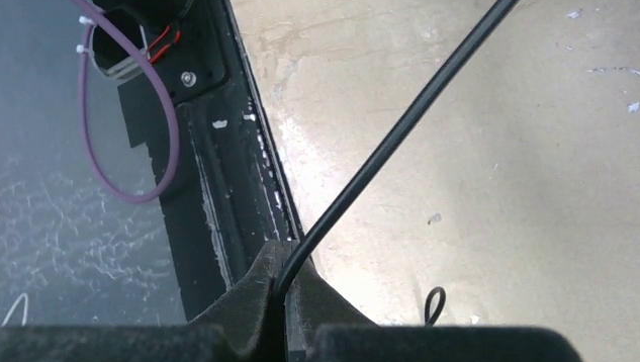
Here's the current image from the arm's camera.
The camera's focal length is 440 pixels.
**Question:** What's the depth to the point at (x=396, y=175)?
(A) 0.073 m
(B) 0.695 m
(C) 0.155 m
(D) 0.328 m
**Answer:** (D) 0.328 m

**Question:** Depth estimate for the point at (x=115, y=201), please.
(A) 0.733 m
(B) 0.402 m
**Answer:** (B) 0.402 m

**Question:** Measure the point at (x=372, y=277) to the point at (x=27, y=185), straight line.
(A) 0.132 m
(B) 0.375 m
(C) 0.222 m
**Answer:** (B) 0.375 m

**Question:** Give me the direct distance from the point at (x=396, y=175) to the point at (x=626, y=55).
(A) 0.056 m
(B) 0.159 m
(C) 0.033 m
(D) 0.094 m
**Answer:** (B) 0.159 m

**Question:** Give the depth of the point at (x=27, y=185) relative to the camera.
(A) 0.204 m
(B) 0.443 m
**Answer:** (B) 0.443 m

